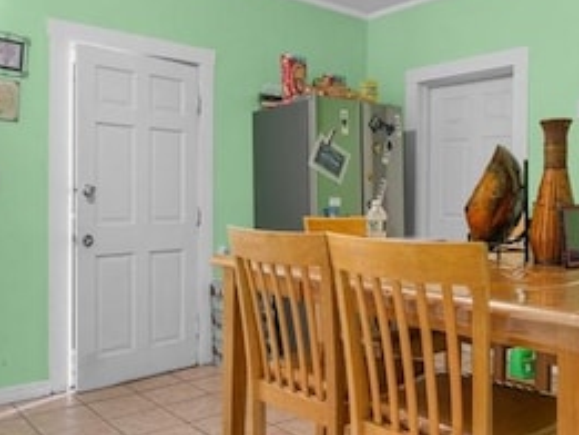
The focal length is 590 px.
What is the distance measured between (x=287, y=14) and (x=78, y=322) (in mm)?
2532

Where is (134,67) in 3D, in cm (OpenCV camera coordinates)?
(-92, -90, 362)

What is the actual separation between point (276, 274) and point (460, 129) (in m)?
3.07

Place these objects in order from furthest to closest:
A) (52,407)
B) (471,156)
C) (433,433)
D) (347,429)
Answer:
(471,156)
(52,407)
(347,429)
(433,433)

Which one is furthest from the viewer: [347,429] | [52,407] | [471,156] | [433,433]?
[471,156]

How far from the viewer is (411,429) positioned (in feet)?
4.36

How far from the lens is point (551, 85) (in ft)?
11.5

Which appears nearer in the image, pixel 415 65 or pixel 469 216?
pixel 469 216

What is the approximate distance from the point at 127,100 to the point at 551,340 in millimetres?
3055

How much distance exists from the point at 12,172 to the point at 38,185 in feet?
0.49

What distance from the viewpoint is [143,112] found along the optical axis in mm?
3678

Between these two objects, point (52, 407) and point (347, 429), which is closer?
point (347, 429)

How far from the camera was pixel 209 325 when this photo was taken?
13.1 feet

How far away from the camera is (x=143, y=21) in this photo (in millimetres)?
3652

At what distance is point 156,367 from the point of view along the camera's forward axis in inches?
148

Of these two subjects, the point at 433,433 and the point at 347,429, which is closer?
the point at 433,433

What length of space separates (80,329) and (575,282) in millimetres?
2812

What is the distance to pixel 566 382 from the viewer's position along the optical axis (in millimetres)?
1080

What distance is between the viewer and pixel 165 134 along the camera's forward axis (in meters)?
3.79

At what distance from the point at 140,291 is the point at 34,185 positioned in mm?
876

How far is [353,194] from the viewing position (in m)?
4.02

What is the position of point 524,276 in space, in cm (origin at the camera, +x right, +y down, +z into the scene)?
(63, 16, 153)

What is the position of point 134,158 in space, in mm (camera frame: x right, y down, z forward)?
(-922, -359, 3651)
